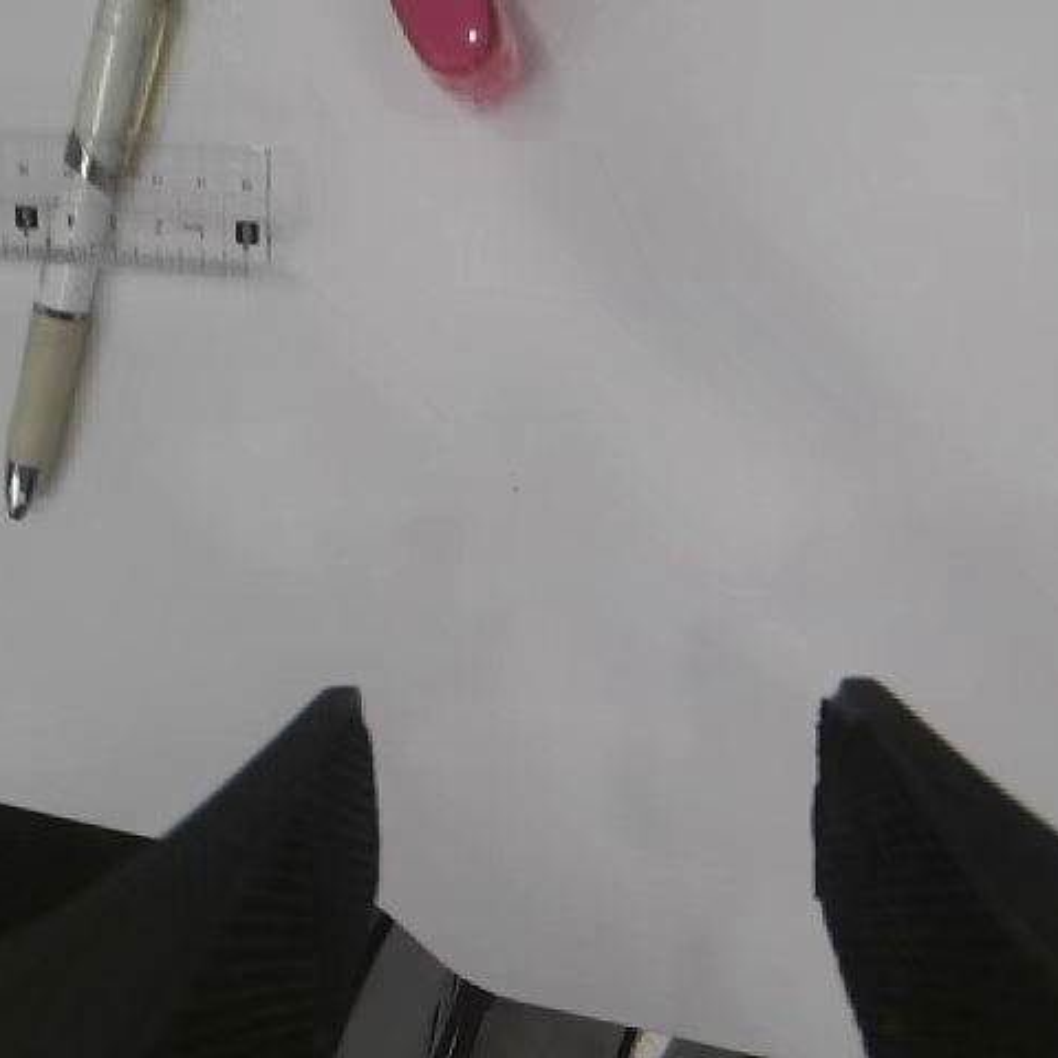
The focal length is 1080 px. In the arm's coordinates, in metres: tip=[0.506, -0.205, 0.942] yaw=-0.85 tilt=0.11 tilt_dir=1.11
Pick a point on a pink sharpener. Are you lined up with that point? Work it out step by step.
Pink sharpener: at (459, 40)
Spot straight below the gripper: (603, 394)
Error right in the picture ≈ -0.029 m
Error up in the picture ≈ 0.077 m
Picture right, in the arm's axes = (cos(yaw), sin(yaw)) = (cos(-0.85), sin(-0.85)) = (0.660, -0.751)
Picture up, in the arm's axes = (-sin(yaw), cos(yaw)) = (0.751, 0.660)
Move = error right × picture right + error up × picture up = -0.029 × (0.660, -0.751) + 0.077 × (0.751, 0.660) = (0.039, 0.073) m
New position = tip + move = (0.506, -0.205) + (0.039, 0.073) = (0.545, -0.132) m
Distance to move = √(0.039² + 0.073²) = 0.083 m
Lined up (within 0.02 m)? 0.083 ≥ 0.02, so no
